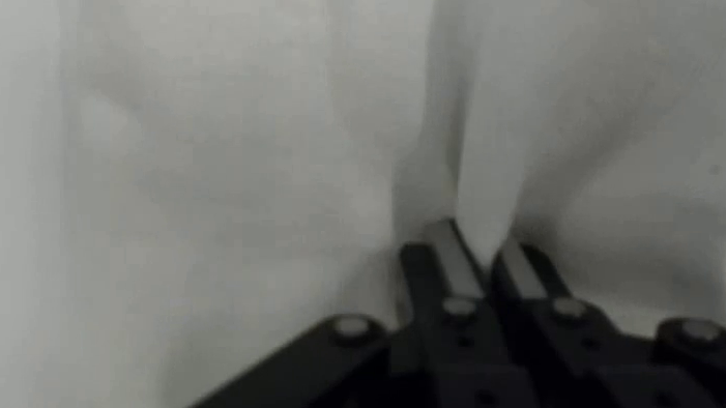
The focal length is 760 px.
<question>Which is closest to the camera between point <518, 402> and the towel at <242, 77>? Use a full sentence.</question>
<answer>Of point <518, 402> and the towel at <242, 77>, the one in front from the camera's view is point <518, 402>.</answer>
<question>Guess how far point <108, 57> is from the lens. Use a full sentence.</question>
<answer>The estimated depth of point <108, 57> from the camera is 160 millimetres.</answer>
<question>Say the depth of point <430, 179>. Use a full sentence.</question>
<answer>Point <430, 179> sits 167 millimetres from the camera.</answer>
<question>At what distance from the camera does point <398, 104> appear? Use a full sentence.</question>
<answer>The estimated depth of point <398, 104> from the camera is 162 millimetres.</answer>
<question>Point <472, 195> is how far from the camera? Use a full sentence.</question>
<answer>The camera's distance to point <472, 195> comes out to 161 millimetres.</answer>
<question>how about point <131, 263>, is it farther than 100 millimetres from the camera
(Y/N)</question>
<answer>Y</answer>
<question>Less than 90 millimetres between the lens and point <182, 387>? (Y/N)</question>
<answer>N</answer>
